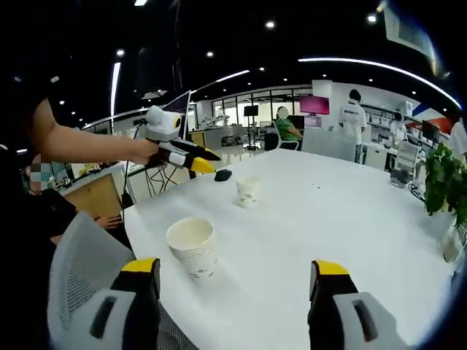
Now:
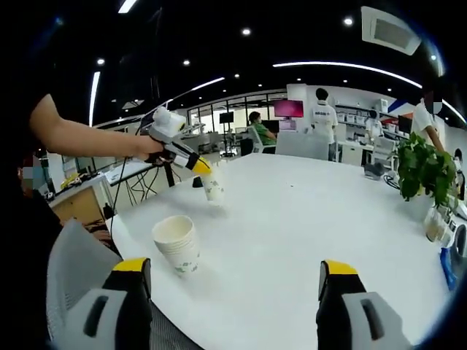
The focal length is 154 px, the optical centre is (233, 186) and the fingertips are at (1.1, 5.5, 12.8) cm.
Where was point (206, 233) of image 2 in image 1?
[226, 235]
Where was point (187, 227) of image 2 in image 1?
[206, 232]
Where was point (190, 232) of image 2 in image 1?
[209, 239]
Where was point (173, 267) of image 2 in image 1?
[187, 272]
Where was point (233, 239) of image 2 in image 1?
[254, 244]
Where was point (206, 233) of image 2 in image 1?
[225, 235]
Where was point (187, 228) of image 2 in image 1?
[205, 234]
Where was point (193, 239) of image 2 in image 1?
[211, 246]
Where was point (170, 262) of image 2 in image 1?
[184, 267]
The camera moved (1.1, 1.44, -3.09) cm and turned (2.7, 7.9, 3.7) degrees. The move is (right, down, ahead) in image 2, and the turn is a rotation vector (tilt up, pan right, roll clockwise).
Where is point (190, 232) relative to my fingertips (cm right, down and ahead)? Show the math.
Same point in image 1: (209, 239)
Lens distortion: small
Corrected for the turn = (209, 239) rotated by (-2.7, -7.9, -3.7) degrees = (190, 251)
Parallax in y = 251 - 232 = 19 px
Pixels from centre = 251 - 186 = 65 px
Depth = (focal length * move down - pixels from centre * move ahead) / parallax = (154 * 1.44 - 65 * (-3.09)) / 19 = (221.76 - (-200.85)) / 19 = 422.61 / 19 = 22.2 cm
Right of the camera: about -6.6 cm
Down from the camera: about 7.0 cm
Offset = (right, down, depth) - fingertips = (-6.6, 7.0, 22.2) - (1.1, 5.5, 12.8) = (-7.7, 1.5, 9.4) cm
Between the fingers? no
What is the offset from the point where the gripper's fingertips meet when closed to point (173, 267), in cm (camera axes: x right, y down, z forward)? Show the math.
Same point in image 1: (187, 272)
Lens distortion: large, but it mostly cancels out here
Corrected for the turn = (187, 272) rotated by (-2.7, -7.9, -3.7) degrees = (167, 290)
Parallax in y = 290 - 267 = 23 px
Pixels from centre = 290 - 186 = 104 px
Depth = (focal length * move down - pixels from centre * move ahead) / parallax = (154 * 1.44 - 104 * (-3.09)) / 23 = (221.76 - (-321.36)) / 23 = 543.12 / 23 = 23.6 cm
Right of the camera: about -11.0 cm
Down from the camera: about 14.6 cm
Offset = (right, down, depth) - fingertips = (-11.0, 14.6, 23.6) - (1.1, 5.5, 12.8) = (-12.1, 9.1, 10.8) cm
Between the fingers? no
